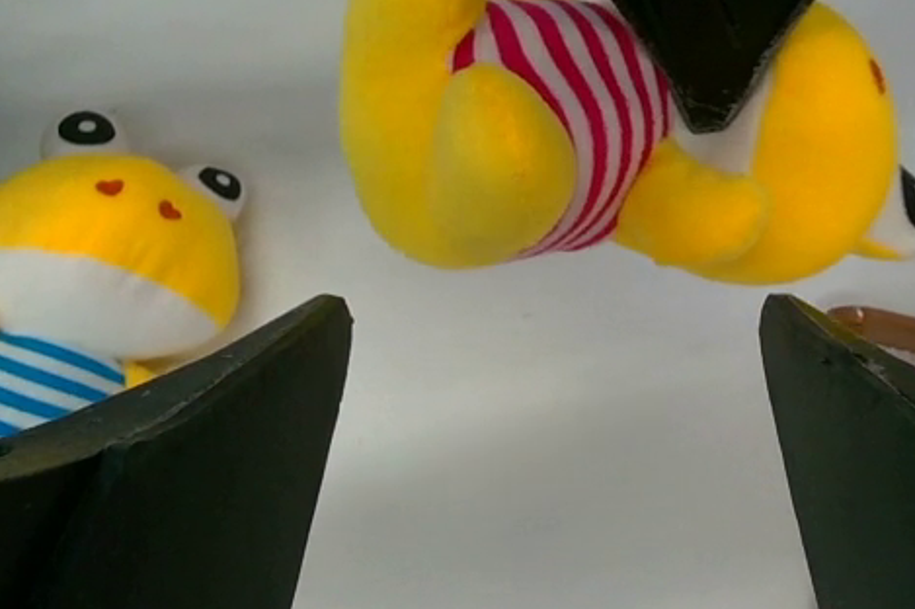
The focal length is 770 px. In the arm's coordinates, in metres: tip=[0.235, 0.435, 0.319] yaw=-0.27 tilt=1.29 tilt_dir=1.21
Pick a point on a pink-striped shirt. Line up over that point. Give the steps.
Pink-striped shirt: at (613, 106)
Where the gripper would land: (404, 454)
Offset right in the image ≈ 0.023 m
Offset up in the image ≈ 0.063 m
Image right, in the arm's axes = (cos(yaw), sin(yaw)) = (cos(-0.27), sin(-0.27)) = (0.964, -0.267)
Image up, in the arm's axes = (-sin(yaw), cos(yaw)) = (0.267, 0.964)
Move = offset right × image right + offset up × image up = 0.023 × (0.964, -0.267) + 0.063 × (0.267, 0.964) = (0.039, 0.055) m
Goal = tip + move = (0.235, 0.435) + (0.039, 0.055) = (0.274, 0.490) m
Length of the move = √(0.039² + 0.055²) = 0.067 m
Lined up before the move (within 0.02 m)? 0.067 ≥ 0.02, so no
